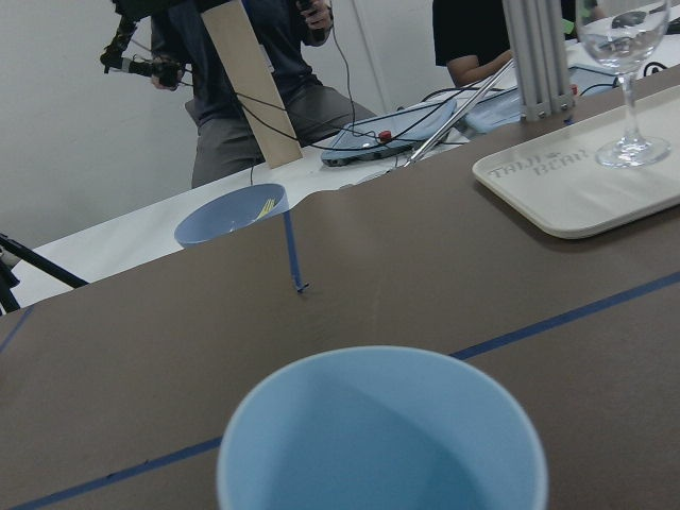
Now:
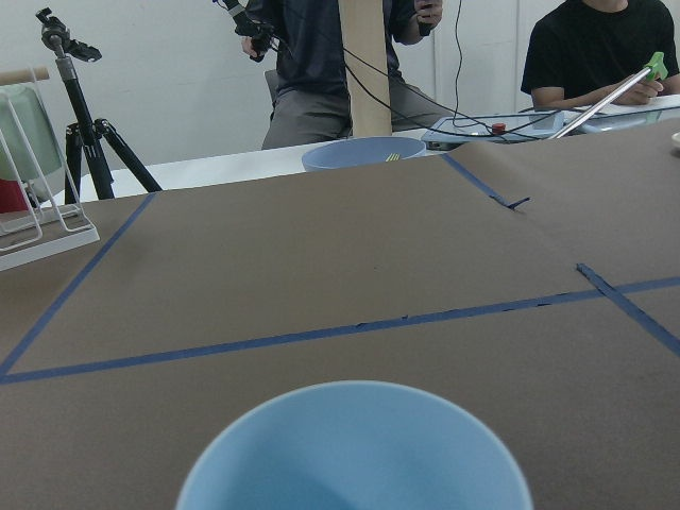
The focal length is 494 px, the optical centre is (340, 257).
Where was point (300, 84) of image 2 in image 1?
[215, 112]
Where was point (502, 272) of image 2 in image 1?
[248, 389]
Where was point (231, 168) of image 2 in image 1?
[151, 223]
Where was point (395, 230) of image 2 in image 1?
[196, 337]
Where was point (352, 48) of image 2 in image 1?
[237, 82]
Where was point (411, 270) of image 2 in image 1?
[182, 395]
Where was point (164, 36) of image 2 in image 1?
[94, 79]
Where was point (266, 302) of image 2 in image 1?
[57, 453]
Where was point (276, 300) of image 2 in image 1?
[66, 449]
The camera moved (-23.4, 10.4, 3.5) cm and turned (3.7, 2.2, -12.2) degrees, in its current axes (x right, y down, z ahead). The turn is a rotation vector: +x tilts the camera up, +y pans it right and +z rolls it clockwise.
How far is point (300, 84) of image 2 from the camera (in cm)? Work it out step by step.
Same point in image 1: (215, 112)
Lens distortion: small
With the camera's turn undone = (215, 112) rotated by (-3.7, -2.2, 12.2) degrees = (227, 120)
Shift in x = 227 - 300 = -73 px
Pixels from centre = 227 - 340 = -113 px
Depth = (focal length · move right - pixels from centre · move ahead) / shift = (494 · (-23.4) - (-113) · 3.5) / (-73) = (-11559.6 - (-395.5)) / (-73) = -11164.1 / (-73) = 152.9 cm
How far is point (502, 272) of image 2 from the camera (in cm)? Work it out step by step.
Same point in image 1: (248, 389)
Lens distortion: small
With the camera's turn undone = (248, 389) rotated by (-3.7, -2.2, 12.2) degrees = (196, 400)
Shift in x = 196 - 502 = -306 px
Pixels from centre = 196 - 340 = -144 px
Depth = (focal length · move right - pixels from centre · move ahead) / shift = (494 · (-23.4) - (-144) · 3.5) / (-306) = (-11559.6 - (-504)) / (-306) = -11055.6 / (-306) = 36.1 cm
